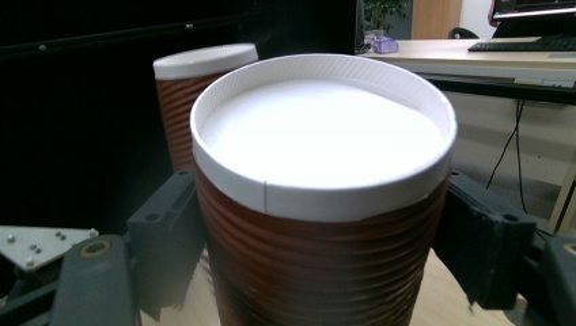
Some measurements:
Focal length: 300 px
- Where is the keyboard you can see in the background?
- The keyboard is on the desk.
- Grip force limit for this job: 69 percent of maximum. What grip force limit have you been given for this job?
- 69 percent of maximum
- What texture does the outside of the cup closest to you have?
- It has wavy ridges running around it.
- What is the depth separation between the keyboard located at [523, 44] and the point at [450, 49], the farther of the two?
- 0.22 m, approximately.
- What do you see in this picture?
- A ribbed brown paper cup with a white rim sits between two dark gripper fingers, with a similar cup behind it and a desk with a keyboard in the background.
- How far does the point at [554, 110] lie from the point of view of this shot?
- The point at [554, 110] sits about 1.14 m away.
